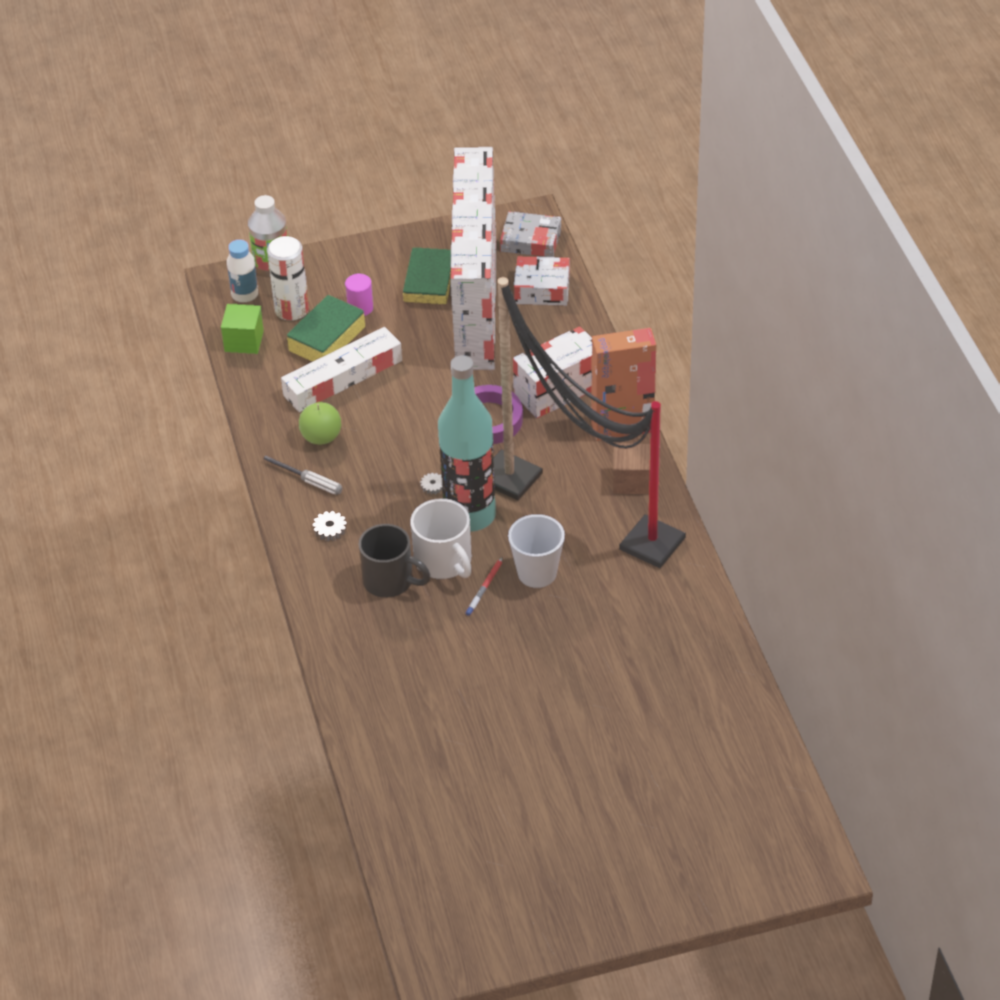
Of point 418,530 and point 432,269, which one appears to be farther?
point 432,269

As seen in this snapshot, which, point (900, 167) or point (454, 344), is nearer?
point (454, 344)

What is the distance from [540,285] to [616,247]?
144.0 centimetres

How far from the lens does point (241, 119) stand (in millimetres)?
5710

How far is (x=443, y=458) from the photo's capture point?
357.9cm

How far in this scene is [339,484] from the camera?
12.196ft

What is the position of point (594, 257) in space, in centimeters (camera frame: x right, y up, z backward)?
(19.9, 51.2, -536.1)

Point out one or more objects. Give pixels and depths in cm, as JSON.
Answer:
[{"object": "gear", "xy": [429, 486], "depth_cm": 371.8}, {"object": "block", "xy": [631, 469], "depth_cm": 366.9}]

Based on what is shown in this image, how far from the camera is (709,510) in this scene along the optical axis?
4.669 m

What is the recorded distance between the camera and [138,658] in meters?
4.645

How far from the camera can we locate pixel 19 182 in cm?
558.0

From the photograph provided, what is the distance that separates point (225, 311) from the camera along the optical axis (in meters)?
3.922

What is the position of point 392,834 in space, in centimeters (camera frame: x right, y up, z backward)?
(-14.0, -43.5, -330.6)

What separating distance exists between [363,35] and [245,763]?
6.935 feet

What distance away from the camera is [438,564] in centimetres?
358.4

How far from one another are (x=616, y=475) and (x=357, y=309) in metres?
0.537

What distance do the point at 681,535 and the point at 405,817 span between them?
61.1cm

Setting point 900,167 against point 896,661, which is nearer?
point 896,661
